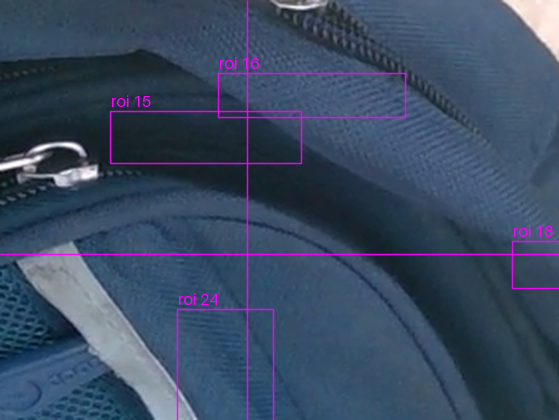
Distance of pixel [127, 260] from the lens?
Relative to the camera, pixel [127, 260] sits at a depth of 5.2 inches.
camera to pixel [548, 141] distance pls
Pixel [548, 141] lies at roughly 7.1 inches from the camera.
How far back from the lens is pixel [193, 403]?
Measured from the camera, pixel [193, 403] is 5.7 inches away.
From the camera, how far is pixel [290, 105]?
The camera sees pixel [290, 105] at a depth of 4.4 inches.
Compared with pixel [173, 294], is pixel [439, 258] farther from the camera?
yep
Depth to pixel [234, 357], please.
From the lens, pixel [234, 357] is about 5.8 inches away.
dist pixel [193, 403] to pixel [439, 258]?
Taking depth into account, pixel [193, 403] and pixel [439, 258] are 2.2 inches apart.
